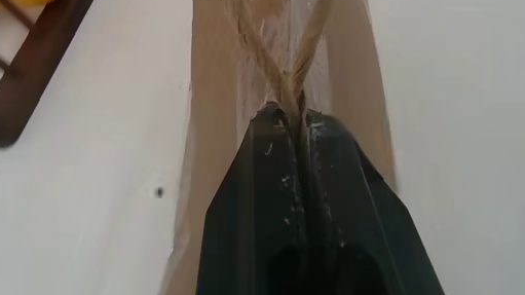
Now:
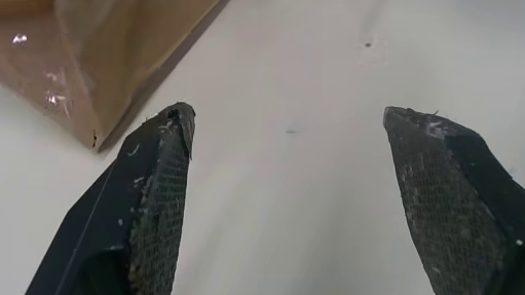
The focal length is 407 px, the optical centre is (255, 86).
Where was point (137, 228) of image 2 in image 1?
on the gripper
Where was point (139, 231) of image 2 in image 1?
on the gripper
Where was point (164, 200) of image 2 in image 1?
on the gripper
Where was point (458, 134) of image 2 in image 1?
on the gripper
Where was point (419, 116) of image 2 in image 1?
on the gripper
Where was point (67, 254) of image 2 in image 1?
on the gripper
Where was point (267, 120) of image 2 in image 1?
out of view
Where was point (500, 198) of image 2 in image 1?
on the gripper
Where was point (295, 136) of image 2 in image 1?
out of view
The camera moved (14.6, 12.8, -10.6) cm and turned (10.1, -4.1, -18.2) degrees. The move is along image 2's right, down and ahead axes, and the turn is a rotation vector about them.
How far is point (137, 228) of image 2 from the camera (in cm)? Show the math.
Match in image 1: it moves with the camera, so can't triangulate
Depth by eye ≈ 6.2 cm
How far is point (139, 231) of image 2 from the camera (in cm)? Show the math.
Match in image 1: it moves with the camera, so can't triangulate
Depth by eye ≈ 6.3 cm
